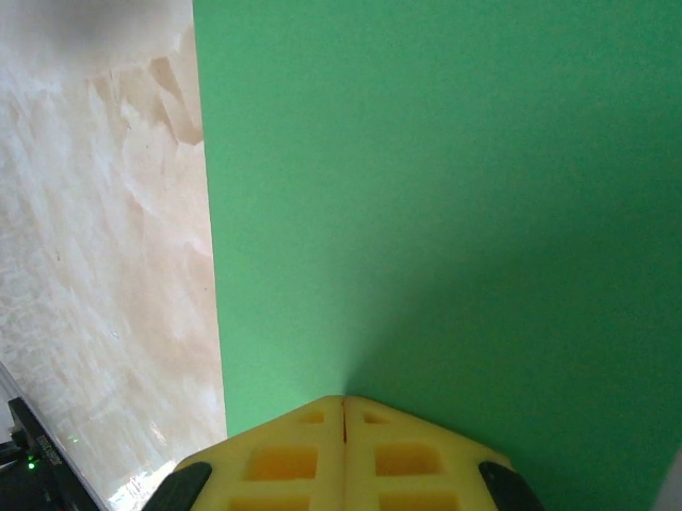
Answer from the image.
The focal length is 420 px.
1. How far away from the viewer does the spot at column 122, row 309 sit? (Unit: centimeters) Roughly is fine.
17 centimeters
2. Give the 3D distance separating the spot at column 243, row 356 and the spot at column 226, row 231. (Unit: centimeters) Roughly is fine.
4 centimeters
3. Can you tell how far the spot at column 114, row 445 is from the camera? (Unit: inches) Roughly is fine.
9 inches
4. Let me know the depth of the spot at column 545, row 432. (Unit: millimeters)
64 millimeters
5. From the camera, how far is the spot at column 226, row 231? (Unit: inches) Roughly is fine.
4 inches
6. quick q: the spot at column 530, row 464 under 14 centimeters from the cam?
yep
